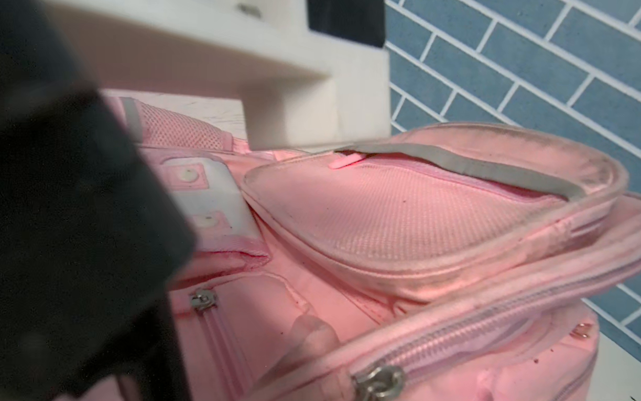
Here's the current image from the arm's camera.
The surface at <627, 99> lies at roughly 0.408 meters from the camera.
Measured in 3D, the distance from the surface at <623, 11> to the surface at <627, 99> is 0.083 meters.
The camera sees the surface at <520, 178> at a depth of 0.177 meters.
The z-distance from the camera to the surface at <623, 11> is 0.400 meters.
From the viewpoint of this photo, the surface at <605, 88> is 0.418 meters away.
